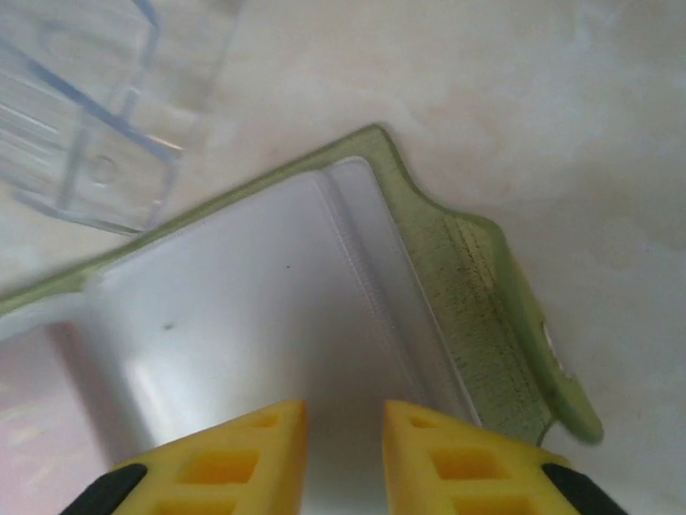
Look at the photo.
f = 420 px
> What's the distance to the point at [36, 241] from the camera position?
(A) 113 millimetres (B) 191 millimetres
A
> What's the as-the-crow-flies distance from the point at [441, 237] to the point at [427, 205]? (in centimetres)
0.8 centimetres
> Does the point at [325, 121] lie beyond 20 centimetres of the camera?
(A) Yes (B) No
B
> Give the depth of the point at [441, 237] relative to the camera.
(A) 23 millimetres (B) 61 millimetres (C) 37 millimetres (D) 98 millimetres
D
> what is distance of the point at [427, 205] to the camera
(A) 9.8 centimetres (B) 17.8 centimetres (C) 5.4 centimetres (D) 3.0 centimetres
A
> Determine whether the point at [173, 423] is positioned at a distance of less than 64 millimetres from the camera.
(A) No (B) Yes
A
